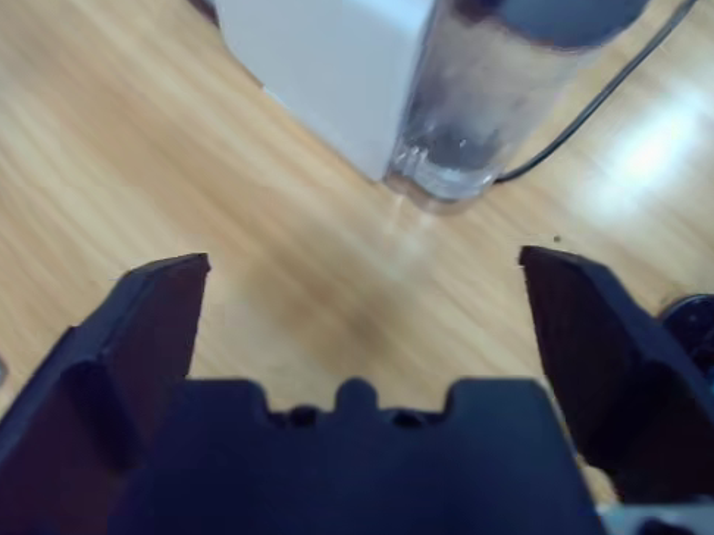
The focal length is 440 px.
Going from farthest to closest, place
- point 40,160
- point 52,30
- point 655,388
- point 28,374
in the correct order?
1. point 52,30
2. point 40,160
3. point 28,374
4. point 655,388

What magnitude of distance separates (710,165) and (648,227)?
94mm

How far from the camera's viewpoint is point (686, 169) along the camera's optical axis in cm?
37.6

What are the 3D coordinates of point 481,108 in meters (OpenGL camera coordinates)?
(0.066, 0.084, -0.233)

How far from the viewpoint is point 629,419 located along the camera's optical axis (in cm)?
7.9

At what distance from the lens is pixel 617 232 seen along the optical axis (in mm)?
352

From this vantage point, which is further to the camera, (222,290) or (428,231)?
(428,231)

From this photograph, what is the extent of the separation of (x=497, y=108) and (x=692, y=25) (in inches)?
14.38

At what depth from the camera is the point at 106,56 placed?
0.358 metres

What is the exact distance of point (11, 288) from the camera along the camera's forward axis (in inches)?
11.63

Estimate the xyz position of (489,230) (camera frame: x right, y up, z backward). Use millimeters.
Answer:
(104, 29, -342)

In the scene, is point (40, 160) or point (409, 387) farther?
point (40, 160)

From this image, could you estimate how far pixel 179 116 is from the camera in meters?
0.347

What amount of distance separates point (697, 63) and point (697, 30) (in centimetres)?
4.5

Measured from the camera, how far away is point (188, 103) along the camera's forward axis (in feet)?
1.153

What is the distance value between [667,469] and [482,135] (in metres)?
0.216

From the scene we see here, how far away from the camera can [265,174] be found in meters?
0.339
